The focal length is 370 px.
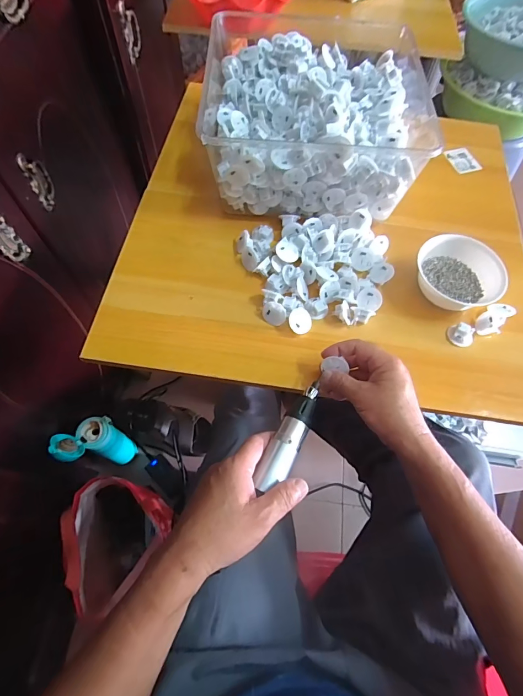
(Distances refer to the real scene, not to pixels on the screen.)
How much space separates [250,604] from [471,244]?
535 millimetres

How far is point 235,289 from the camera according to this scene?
0.517 m

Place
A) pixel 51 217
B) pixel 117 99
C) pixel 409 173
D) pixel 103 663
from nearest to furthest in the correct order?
1. pixel 103 663
2. pixel 409 173
3. pixel 51 217
4. pixel 117 99

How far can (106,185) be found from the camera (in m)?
0.742

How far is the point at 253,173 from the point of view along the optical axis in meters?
0.491

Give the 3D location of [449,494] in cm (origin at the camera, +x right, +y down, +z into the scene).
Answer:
(17.9, 13.9, 34.8)

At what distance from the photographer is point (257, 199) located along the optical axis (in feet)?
1.756

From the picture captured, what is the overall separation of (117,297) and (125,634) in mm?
366

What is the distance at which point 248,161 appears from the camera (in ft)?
1.550

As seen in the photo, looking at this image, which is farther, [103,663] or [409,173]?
[409,173]

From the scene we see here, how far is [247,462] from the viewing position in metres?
0.346

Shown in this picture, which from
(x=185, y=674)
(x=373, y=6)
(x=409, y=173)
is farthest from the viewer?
(x=373, y=6)

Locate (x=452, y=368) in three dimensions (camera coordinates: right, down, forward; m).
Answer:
(0.251, 0.028, 0.486)

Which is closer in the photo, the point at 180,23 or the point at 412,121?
the point at 412,121

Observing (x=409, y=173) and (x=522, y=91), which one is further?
(x=522, y=91)

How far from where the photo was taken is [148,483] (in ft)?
2.811

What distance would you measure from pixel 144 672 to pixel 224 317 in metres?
0.365

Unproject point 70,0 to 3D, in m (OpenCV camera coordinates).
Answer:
(-0.271, -0.495, 0.543)

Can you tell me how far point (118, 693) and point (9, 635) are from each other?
429mm

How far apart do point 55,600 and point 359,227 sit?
0.804m

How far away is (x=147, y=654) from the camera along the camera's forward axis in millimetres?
277

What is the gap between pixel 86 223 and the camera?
0.698m

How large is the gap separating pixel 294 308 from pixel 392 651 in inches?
15.78
